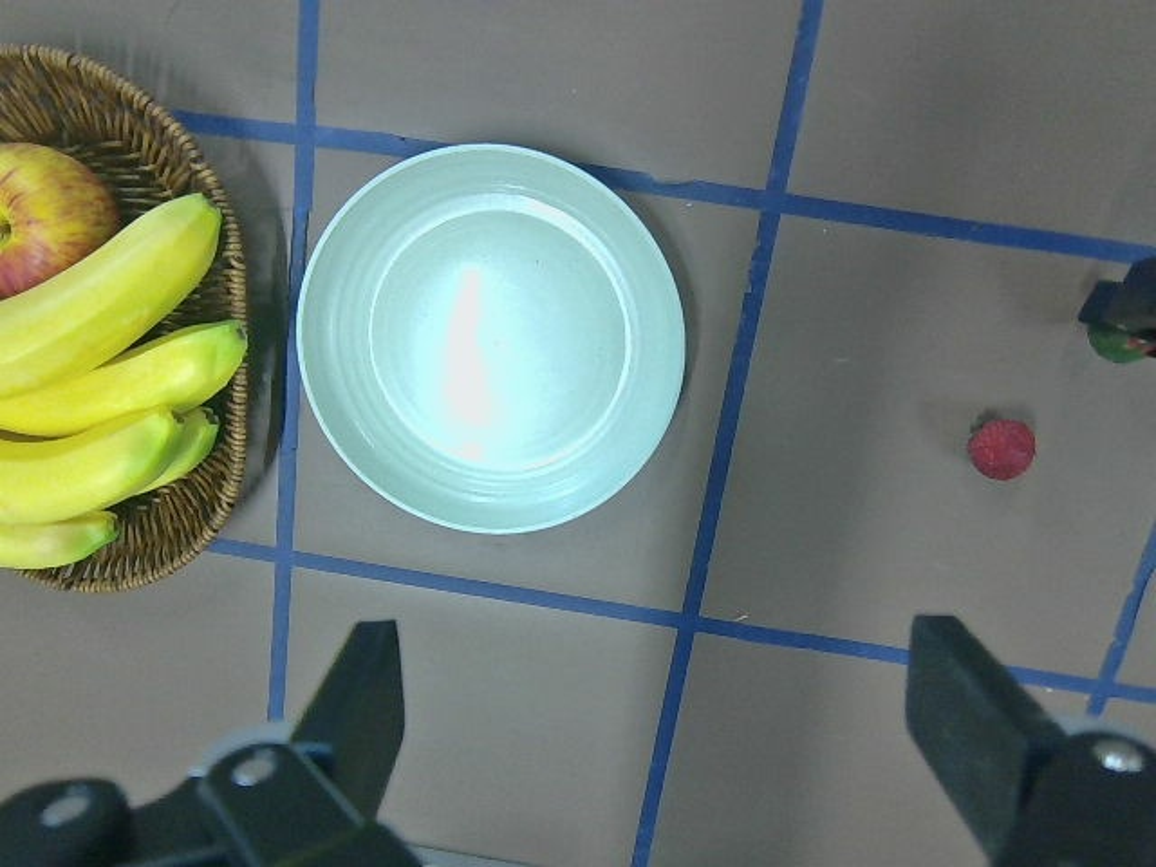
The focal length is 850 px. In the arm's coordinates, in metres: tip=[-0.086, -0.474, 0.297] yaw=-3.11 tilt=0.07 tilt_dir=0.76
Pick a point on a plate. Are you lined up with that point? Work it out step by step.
Plate: at (492, 338)
Where the gripper would land: (655, 368)
Error right in the picture ≈ -0.085 m
Error up in the picture ≈ 0.016 m
Picture right, in the arm's axes = (cos(yaw), sin(yaw)) = (cos(-3.11), sin(-3.11)) = (-1.000, -0.032)
Picture up, in the arm's axes = (-sin(yaw), cos(yaw)) = (0.032, -1.000)
Move = error right × picture right + error up × picture up = -0.085 × (-1.000, -0.032) + 0.016 × (0.032, -1.000) = (0.086, -0.013) m
Target = tip + move = (-0.086, -0.474) + (0.086, -0.013) = (0.000, -0.487) m
Length of the move = √(0.086² + (-0.013)²) = 0.087 m
Lined up (within 0.02 m)? 0.087 ≥ 0.02, so no
